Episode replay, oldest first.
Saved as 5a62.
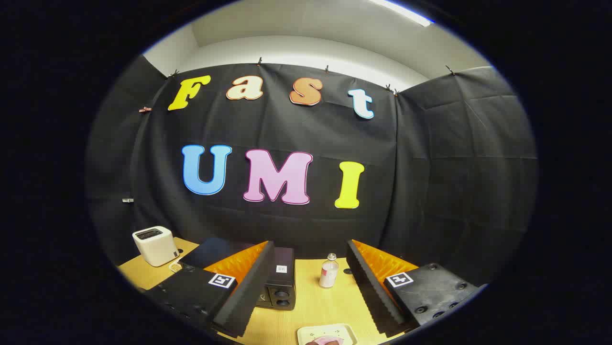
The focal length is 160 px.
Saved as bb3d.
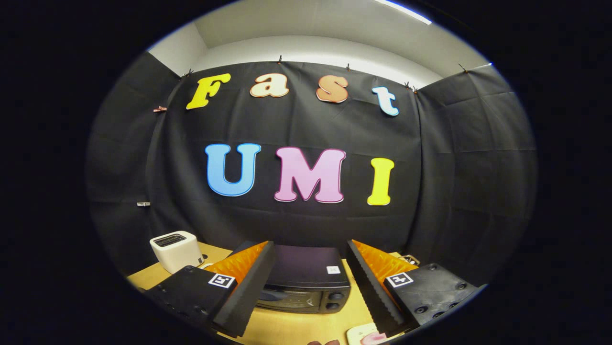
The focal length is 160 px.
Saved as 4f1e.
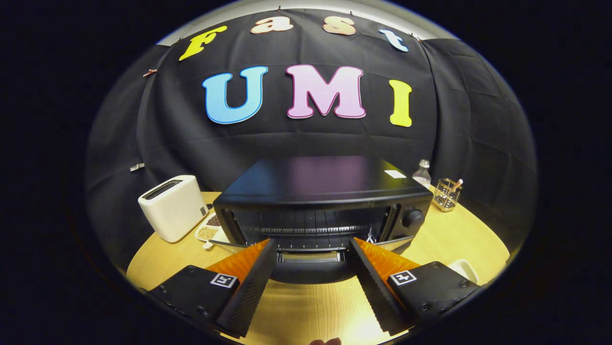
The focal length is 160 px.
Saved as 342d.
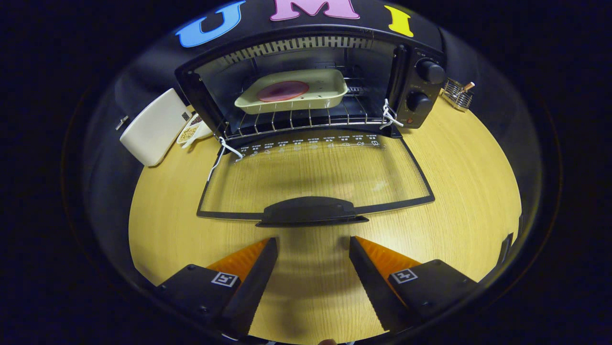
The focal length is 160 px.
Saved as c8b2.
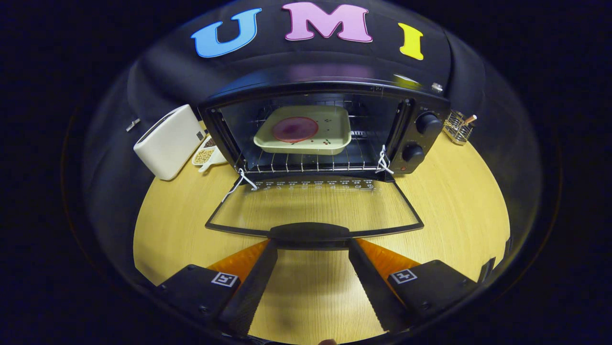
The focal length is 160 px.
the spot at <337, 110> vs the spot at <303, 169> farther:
spot at <337, 110>
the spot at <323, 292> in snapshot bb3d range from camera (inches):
9.6
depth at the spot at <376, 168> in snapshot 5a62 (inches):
35.6
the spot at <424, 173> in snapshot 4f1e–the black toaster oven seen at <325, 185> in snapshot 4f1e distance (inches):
14.0
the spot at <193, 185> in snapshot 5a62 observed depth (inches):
27.0
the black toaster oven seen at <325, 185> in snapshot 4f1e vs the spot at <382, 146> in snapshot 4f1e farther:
spot at <382, 146> in snapshot 4f1e
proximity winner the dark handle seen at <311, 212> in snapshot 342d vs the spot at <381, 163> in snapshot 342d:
dark handle seen at <311, 212> in snapshot 342d
